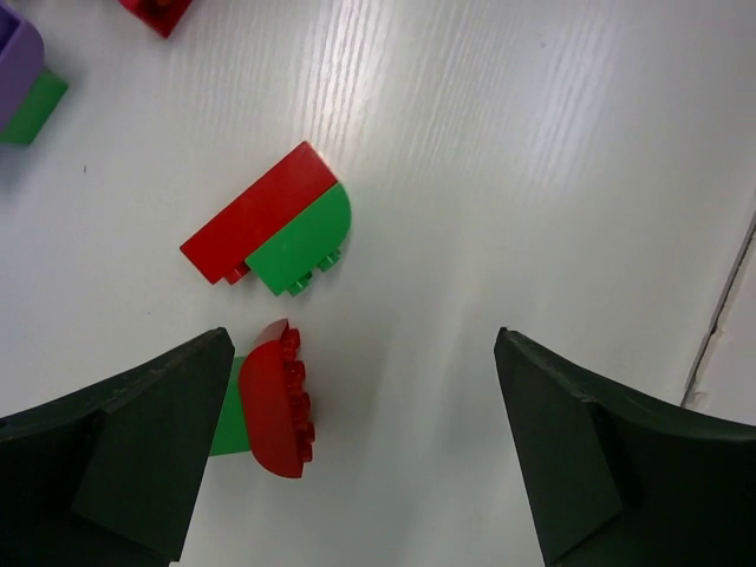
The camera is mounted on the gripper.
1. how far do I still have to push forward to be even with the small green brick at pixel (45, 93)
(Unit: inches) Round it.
4
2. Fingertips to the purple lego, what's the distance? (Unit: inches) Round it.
6
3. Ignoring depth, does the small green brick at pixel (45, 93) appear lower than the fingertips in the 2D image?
no
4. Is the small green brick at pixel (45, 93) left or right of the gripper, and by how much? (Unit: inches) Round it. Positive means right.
-5
